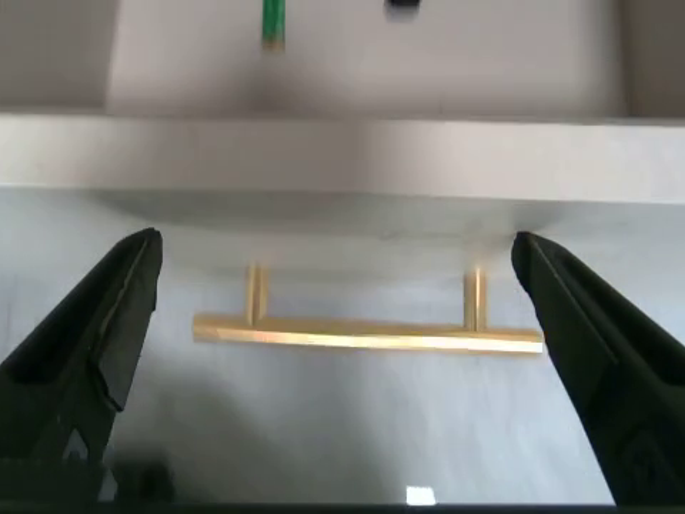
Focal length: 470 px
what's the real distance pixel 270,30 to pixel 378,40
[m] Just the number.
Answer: 0.072
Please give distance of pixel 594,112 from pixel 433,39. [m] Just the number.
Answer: 0.111
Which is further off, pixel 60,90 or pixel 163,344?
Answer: pixel 163,344
